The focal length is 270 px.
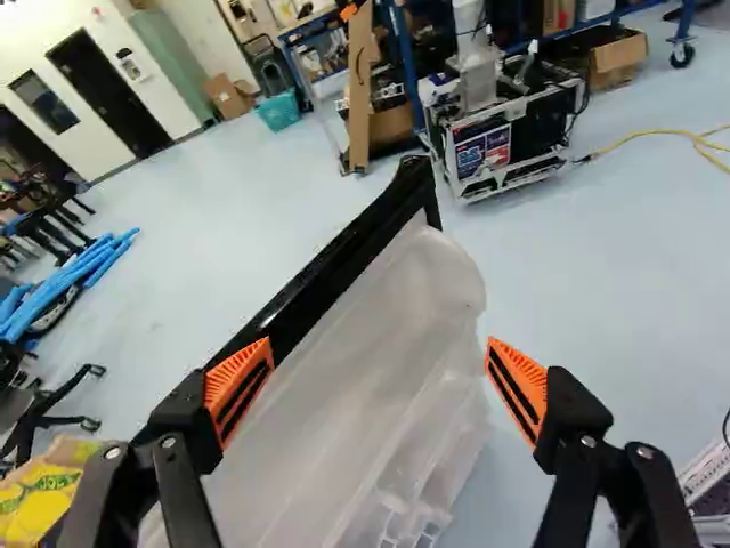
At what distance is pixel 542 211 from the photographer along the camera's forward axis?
1.27m

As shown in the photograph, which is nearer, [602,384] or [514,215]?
[602,384]

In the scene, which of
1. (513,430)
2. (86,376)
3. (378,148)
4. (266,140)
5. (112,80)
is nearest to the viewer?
(513,430)

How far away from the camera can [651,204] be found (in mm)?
1100

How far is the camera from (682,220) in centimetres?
101.3

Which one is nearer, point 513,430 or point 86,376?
point 513,430

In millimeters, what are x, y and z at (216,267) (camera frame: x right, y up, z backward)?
(-1085, 118, -1843)

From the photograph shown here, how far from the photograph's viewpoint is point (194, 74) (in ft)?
16.86

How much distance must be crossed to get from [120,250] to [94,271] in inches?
10.76

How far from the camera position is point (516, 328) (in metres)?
0.96

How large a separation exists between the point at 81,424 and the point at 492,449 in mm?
1853

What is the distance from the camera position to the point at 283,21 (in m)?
4.00

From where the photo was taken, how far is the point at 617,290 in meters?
0.93

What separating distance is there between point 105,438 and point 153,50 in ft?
20.54

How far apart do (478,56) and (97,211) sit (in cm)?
553.8

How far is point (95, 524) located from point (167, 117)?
7.14 m

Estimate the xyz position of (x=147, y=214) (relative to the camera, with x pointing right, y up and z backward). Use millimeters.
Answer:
(-2647, 823, -3121)

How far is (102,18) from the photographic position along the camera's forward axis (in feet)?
13.21

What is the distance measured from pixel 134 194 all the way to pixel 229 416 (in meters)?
5.42

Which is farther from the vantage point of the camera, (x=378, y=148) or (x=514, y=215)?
(x=378, y=148)

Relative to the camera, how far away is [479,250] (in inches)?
48.52

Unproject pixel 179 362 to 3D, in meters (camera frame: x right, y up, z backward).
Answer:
(-0.976, -0.384, -1.344)

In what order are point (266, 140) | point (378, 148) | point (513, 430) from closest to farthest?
point (513, 430) → point (378, 148) → point (266, 140)
